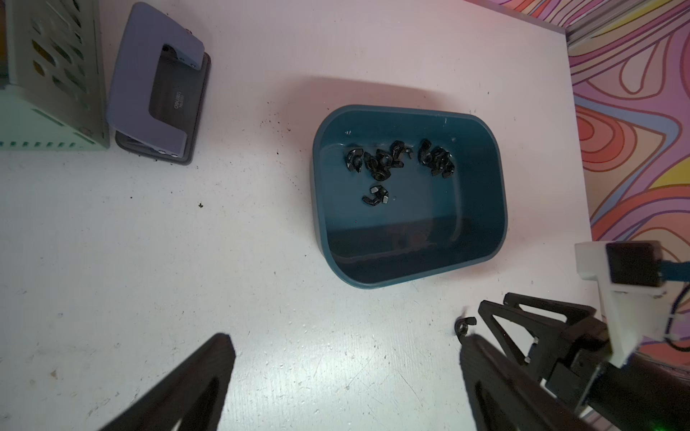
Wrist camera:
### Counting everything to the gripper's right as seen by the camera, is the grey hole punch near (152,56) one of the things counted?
no

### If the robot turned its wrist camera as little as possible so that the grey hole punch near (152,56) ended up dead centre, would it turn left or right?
left

